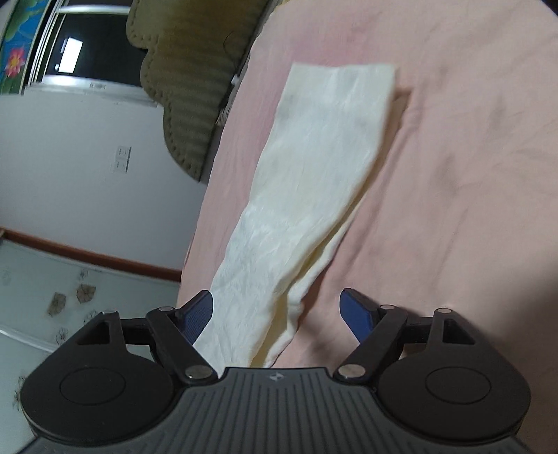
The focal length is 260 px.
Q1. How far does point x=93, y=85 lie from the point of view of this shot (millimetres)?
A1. The camera sees point x=93, y=85 at a depth of 1179 millimetres.

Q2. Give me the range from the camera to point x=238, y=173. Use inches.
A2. Point x=238, y=173 lies at roughly 19.9 inches from the camera.

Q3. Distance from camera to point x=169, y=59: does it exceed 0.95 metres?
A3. yes

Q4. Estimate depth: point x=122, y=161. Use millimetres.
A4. Measured from the camera, point x=122, y=161 is 1467 millimetres away.

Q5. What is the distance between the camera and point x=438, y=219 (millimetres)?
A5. The camera is separated from point x=438, y=219 by 111 millimetres.

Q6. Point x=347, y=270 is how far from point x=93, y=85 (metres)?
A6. The straight-line distance between point x=93, y=85 and point x=347, y=270 is 1.911 metres.

